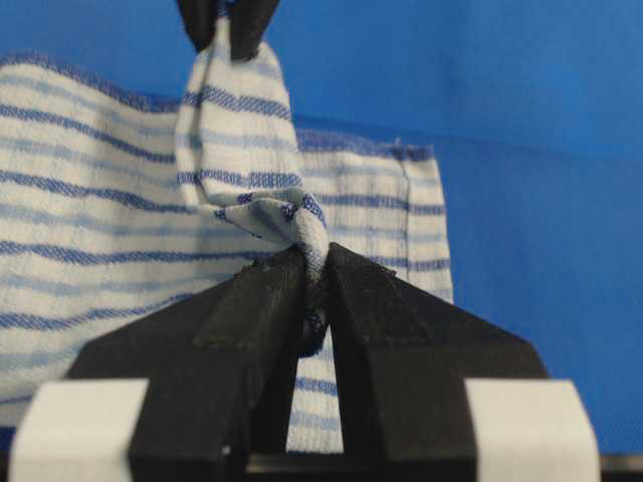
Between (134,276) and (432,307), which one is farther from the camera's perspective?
(134,276)

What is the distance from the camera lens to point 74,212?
0.234 meters

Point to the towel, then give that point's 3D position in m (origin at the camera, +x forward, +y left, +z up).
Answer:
[100,201], at (0.240, 0.078, 0.014)

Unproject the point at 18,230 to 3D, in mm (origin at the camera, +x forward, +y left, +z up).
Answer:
(223, 102, 2)

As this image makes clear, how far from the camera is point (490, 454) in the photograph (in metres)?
0.085

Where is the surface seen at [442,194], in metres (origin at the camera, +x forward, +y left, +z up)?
(0.262, -0.055, 0.018)

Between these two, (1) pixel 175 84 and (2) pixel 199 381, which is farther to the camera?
(1) pixel 175 84

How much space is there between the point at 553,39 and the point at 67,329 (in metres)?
0.290

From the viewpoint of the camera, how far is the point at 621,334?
265 mm

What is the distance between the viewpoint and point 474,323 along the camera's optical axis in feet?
0.344

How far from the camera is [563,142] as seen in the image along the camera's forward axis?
31.3 centimetres

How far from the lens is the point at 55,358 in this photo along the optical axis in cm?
21.2

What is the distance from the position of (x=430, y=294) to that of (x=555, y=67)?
10.45 inches

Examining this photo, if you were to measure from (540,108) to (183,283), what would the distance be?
0.666 feet

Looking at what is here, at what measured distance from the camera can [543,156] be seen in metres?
0.306

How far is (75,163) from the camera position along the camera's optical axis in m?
0.240

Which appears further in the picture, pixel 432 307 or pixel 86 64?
pixel 86 64
